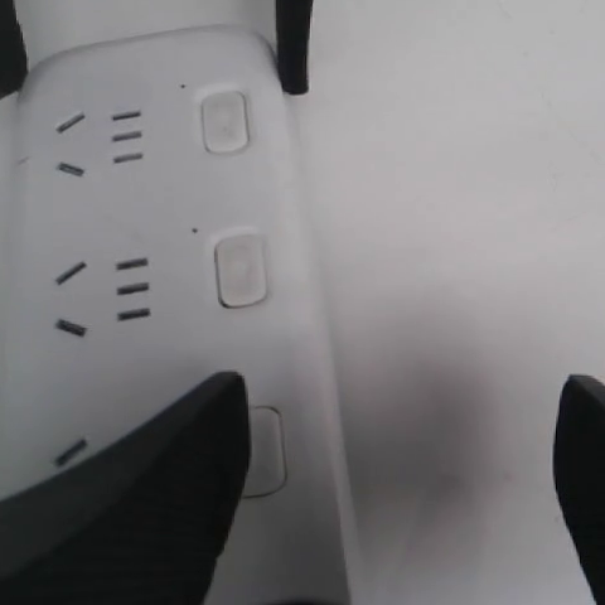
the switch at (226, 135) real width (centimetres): 1.1
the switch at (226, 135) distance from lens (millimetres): 158
